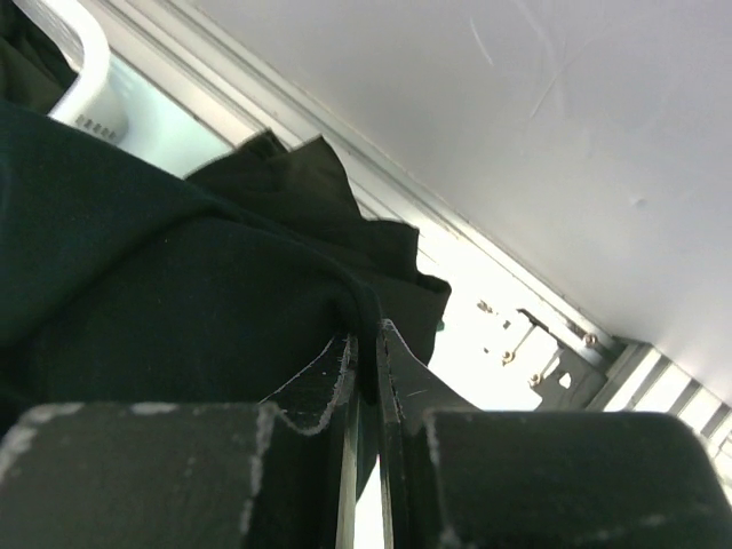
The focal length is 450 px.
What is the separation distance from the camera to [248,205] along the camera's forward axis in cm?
23.7

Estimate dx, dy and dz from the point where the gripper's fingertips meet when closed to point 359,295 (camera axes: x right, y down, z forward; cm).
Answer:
(-0.2, -1.1, -1.4)

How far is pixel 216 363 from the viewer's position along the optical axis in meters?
0.168

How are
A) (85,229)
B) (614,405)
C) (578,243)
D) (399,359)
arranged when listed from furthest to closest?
(614,405)
(578,243)
(85,229)
(399,359)

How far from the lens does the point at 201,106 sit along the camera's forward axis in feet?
1.245

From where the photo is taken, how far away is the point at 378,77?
0.861 ft

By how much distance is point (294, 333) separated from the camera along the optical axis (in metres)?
0.153

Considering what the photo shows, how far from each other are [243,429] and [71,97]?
0.976 feet

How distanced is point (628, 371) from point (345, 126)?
12.33 inches

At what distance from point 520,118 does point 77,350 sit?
0.207 m

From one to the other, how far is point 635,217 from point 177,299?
0.663 feet

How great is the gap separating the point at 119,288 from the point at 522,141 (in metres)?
0.188

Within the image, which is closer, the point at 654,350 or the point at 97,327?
the point at 97,327

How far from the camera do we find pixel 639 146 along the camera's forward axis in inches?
6.34

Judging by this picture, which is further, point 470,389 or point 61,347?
point 470,389

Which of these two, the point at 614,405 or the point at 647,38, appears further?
the point at 614,405

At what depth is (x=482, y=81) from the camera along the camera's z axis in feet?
0.636

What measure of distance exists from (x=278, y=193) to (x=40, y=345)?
0.129 metres

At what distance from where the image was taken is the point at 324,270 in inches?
5.84

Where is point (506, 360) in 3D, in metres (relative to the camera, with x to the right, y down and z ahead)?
(0.110, 0.068, 0.365)

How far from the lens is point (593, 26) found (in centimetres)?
13.0

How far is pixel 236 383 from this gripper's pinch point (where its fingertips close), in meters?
0.056

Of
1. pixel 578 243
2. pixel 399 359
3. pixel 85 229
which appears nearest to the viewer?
pixel 399 359

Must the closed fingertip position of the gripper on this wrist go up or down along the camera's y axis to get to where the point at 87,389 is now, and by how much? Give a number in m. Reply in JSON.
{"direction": "down", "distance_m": 0.026}

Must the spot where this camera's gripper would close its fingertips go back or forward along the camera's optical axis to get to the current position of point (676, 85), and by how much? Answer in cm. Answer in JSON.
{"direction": "back", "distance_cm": 2.1}

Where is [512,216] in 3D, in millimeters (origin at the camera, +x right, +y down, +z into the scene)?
(99, -43, 312)

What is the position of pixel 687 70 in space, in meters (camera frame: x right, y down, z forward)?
(0.087, -0.057, 0.122)
